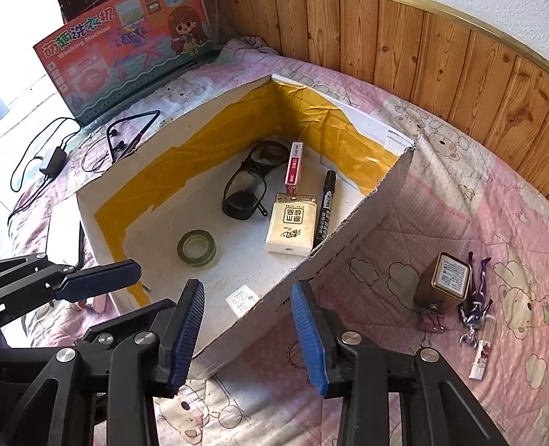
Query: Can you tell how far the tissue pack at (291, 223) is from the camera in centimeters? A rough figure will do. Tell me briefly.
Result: 31 centimetres.
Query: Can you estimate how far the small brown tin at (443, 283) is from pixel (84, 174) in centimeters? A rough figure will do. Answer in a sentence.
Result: I'd say 61 centimetres.
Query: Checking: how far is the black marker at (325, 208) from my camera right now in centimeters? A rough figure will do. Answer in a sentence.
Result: The black marker at (325, 208) sits about 33 centimetres away.
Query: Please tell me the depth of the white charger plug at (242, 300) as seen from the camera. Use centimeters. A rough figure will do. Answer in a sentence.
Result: The white charger plug at (242, 300) sits about 26 centimetres away.
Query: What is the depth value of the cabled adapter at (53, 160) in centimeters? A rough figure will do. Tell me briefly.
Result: 44 centimetres from the camera.
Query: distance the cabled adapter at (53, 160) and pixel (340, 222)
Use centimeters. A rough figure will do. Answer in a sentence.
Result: That's roughly 59 centimetres.
